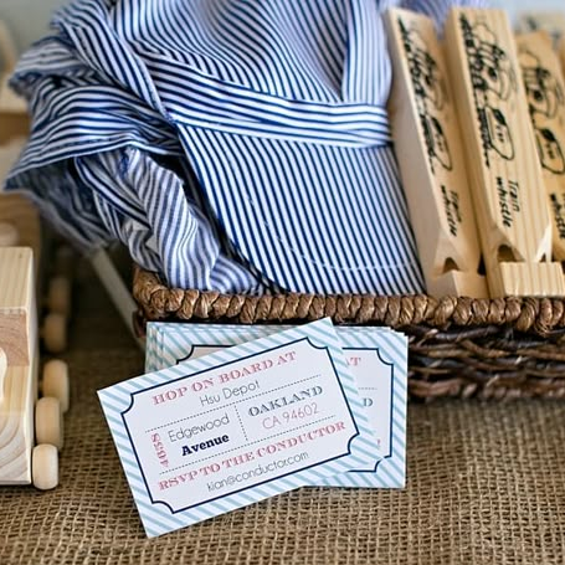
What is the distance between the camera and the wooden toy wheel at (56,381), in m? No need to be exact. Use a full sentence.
Relative to the camera, the wooden toy wheel at (56,381) sits at a depth of 0.69 m.
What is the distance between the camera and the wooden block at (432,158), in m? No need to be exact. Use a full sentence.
Relative to the camera, the wooden block at (432,158) sits at a depth of 0.68 m.
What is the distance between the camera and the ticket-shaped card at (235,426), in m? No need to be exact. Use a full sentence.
Relative to the camera, the ticket-shaped card at (235,426) sits at a depth of 0.63 m.
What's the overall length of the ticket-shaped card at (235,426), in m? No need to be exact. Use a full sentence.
Physically, the ticket-shaped card at (235,426) is about 0.09 m in length.
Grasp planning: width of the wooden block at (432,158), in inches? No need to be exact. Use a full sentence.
To grasp the wooden block at (432,158), the gripper must open about 1 in.
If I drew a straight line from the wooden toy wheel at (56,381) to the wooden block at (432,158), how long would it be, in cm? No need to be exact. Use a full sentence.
The 3D distance between the wooden toy wheel at (56,381) and the wooden block at (432,158) comes to 18 cm.
